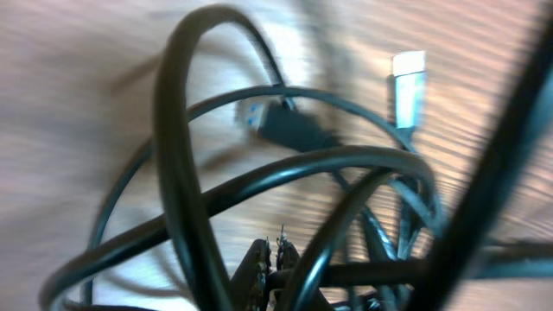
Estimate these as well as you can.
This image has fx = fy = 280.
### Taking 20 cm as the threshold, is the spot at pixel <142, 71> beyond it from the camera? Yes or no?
no

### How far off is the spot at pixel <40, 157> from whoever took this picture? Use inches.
Roughly 4 in from the viewpoint.

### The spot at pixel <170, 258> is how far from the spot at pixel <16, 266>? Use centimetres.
I get 6 cm.

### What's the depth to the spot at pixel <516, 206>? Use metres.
Depth: 0.20 m.

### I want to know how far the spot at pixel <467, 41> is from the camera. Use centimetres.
The spot at pixel <467, 41> sits about 16 cm away.

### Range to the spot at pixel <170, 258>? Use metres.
It's roughly 0.13 m from the lens.

